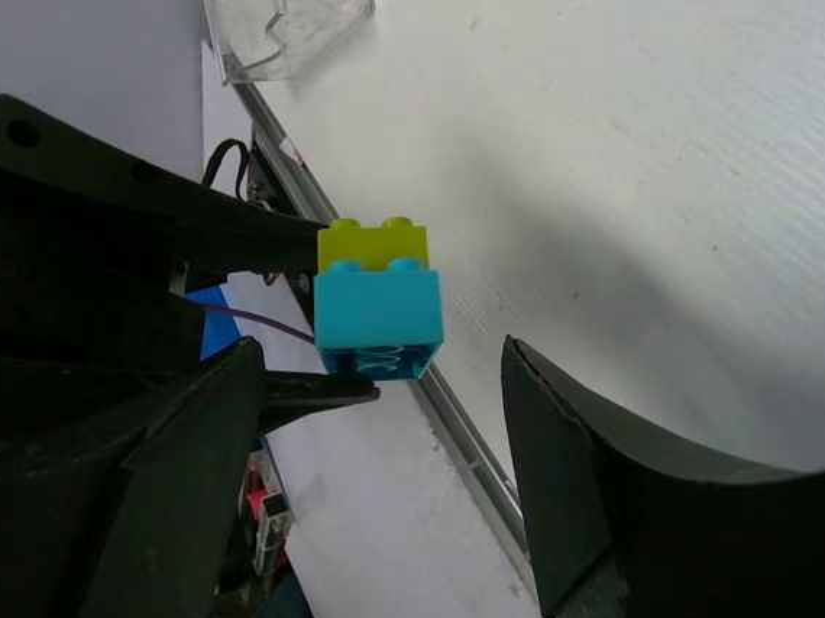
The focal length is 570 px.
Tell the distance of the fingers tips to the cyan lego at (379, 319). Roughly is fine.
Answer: Approximately 11 mm.
